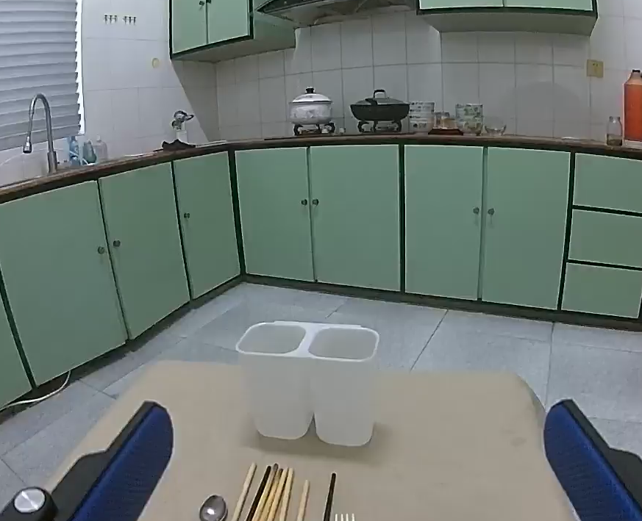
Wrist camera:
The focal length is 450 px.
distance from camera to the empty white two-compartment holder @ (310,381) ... 0.5 m
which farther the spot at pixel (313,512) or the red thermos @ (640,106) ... the red thermos @ (640,106)
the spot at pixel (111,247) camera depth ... 1.7 m
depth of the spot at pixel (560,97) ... 1.9 m
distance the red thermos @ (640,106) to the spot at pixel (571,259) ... 0.8 m
